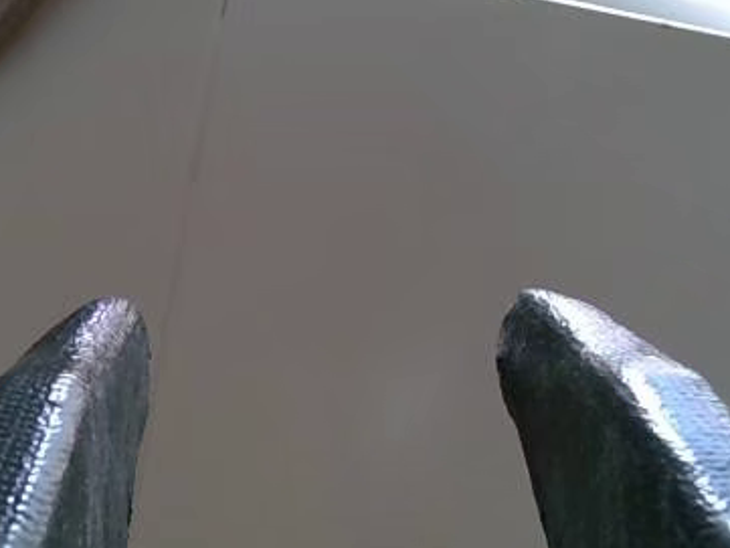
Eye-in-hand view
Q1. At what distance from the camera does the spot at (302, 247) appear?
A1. It's roughly 26.8 centimetres from the lens.

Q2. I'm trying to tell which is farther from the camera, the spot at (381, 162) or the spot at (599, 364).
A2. The spot at (381, 162), I'd say.

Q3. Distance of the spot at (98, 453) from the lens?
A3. Roughly 7.2 centimetres.

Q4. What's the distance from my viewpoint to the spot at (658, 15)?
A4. 31.5 centimetres or so.

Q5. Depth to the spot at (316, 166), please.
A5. Depth: 26.0 centimetres.

